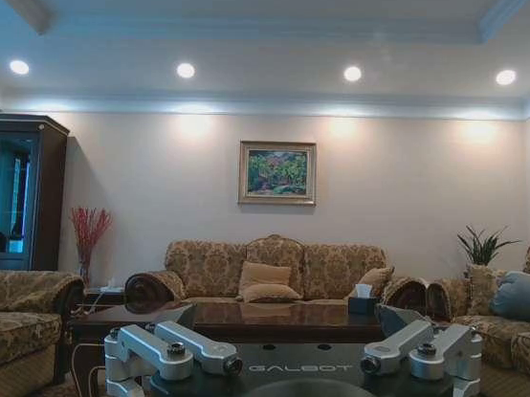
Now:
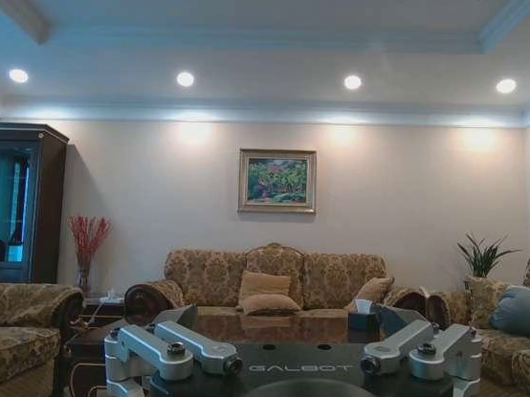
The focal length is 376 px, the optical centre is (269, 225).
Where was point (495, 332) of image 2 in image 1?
[494, 318]
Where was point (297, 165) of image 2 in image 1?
[297, 157]
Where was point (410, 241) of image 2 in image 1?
[410, 233]
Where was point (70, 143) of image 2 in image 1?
[70, 135]
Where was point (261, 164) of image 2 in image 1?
[261, 156]
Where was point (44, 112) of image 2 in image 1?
[44, 104]
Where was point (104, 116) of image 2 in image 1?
[105, 108]
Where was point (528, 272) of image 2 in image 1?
[527, 260]
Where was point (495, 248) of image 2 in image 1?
[494, 239]
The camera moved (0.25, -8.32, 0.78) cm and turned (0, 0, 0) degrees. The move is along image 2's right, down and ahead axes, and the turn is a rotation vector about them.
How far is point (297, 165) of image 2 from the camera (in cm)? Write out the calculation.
Match in image 1: (297, 157)
Lens distortion: small
Without the rotation = (297, 157) rotated by (0, 0, 0) degrees = (297, 157)
Parallax in y = 157 - 165 = -8 px, too small to triangulate
Depth by eye: about 394.5 cm
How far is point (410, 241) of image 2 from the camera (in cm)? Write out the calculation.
Match in image 1: (410, 233)
Lens distortion: small
Without the rotation = (410, 233) rotated by (0, 0, 0) degrees = (410, 233)
Parallax in y = 233 - 241 = -8 px, too small to triangulate
Depth by eye: about 386.7 cm
